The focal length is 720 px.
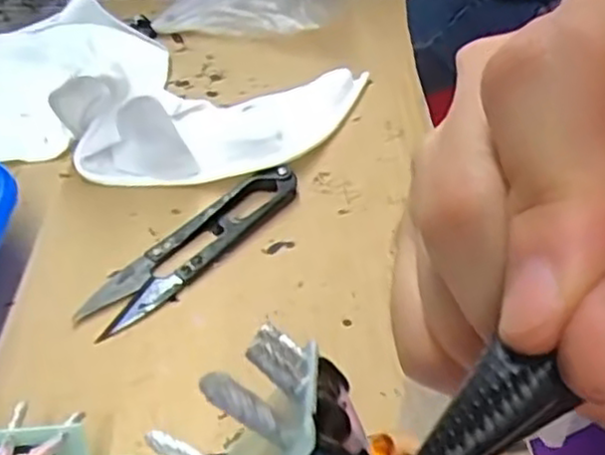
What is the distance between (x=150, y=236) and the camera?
0.971 feet

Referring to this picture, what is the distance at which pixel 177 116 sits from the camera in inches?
13.45

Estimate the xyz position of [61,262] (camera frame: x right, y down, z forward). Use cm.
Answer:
(-9.4, 1.3, 28.7)

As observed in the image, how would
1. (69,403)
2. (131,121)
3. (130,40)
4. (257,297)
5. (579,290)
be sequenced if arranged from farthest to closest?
(130,40)
(131,121)
(257,297)
(69,403)
(579,290)

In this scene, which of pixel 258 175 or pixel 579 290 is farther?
pixel 258 175

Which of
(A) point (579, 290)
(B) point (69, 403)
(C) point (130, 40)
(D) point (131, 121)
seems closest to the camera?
(A) point (579, 290)

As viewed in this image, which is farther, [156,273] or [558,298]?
[156,273]

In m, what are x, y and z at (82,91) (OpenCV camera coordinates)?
(-0.087, -0.054, 0.290)

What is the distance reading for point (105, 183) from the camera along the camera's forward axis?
0.316 m

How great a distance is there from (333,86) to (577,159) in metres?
0.272

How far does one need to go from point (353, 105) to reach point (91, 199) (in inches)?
5.26

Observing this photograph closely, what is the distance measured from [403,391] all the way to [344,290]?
4.9cm

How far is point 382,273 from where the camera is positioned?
277 millimetres

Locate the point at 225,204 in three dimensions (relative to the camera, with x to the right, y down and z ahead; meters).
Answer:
(-0.032, -0.010, 0.299)

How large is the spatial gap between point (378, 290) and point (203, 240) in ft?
0.242

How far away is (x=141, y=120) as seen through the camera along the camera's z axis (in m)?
0.295

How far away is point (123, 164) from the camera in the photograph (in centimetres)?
31.6

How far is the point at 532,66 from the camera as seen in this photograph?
0.100 metres

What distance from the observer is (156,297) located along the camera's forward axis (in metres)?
0.268

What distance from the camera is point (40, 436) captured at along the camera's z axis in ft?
0.666

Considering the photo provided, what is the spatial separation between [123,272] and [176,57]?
6.14 inches

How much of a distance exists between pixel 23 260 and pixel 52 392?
0.067 meters
